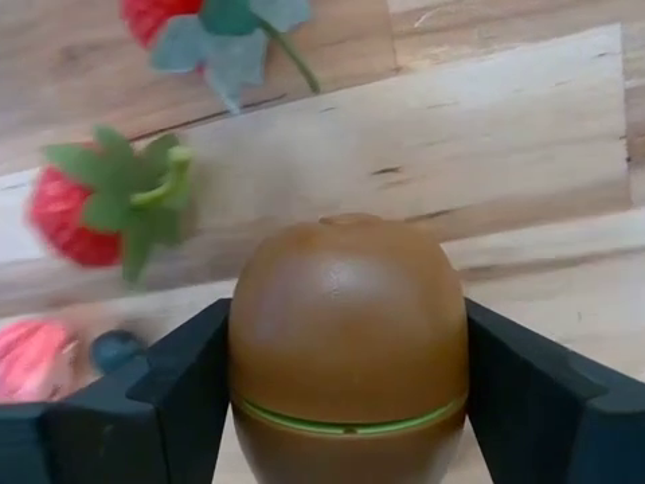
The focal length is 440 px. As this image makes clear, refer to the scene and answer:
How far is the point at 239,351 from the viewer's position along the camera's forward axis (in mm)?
84

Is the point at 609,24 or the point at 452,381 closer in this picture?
the point at 452,381

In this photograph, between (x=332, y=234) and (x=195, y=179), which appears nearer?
(x=332, y=234)

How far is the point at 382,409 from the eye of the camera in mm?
78

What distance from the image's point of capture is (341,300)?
0.080 meters

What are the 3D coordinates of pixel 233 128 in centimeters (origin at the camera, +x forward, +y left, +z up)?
(11.6, 2.4, 3.0)

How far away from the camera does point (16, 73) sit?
0.380 ft

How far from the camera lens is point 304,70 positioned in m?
0.111

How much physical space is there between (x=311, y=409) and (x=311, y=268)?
0.026 meters

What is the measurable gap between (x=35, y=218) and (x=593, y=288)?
14.2cm

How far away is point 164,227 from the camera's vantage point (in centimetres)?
11.5

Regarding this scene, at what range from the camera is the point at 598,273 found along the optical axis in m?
0.121

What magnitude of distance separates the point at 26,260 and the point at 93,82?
2.36 inches

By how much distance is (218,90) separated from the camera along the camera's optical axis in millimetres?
89

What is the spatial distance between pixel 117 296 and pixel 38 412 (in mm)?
100

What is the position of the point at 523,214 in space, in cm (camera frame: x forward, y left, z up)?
(11.8, -5.3, 0.7)

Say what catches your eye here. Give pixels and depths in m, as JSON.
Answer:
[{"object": "brown kiwi toy", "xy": [347, 342], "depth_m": 0.079}]

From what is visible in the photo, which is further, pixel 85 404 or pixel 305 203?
pixel 305 203
